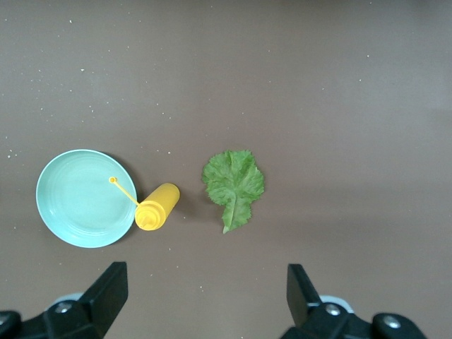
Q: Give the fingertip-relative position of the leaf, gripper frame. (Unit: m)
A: 0.025 meters right, 0.001 meters up and 0.377 meters forward
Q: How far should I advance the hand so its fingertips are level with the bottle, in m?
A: 0.240 meters
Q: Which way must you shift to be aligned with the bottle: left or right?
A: left
